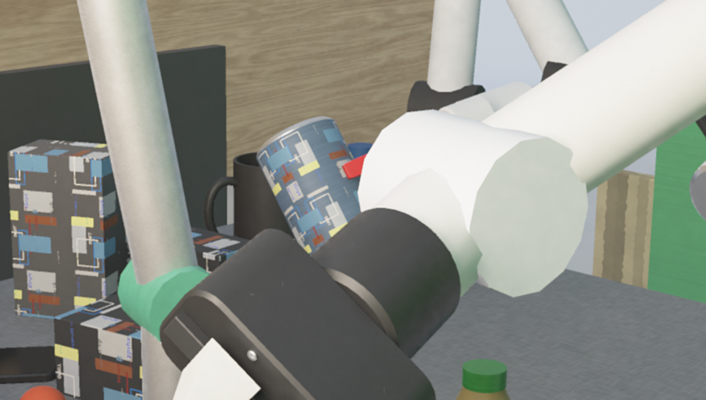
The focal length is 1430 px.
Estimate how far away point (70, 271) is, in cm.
136.4
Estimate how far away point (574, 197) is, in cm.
73.5
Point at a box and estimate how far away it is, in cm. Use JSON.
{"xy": [64, 227], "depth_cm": 135.4}
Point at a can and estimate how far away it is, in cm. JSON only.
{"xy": [311, 179], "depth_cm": 117.3}
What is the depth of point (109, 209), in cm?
135.2
